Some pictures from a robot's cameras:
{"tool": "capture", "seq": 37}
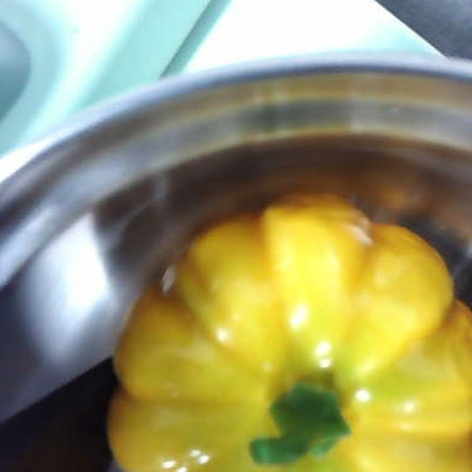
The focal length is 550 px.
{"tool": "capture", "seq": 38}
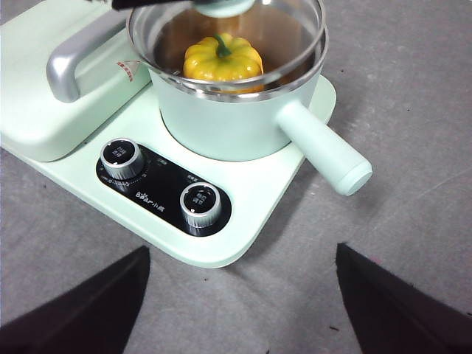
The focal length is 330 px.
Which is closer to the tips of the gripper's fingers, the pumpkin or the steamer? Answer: steamer
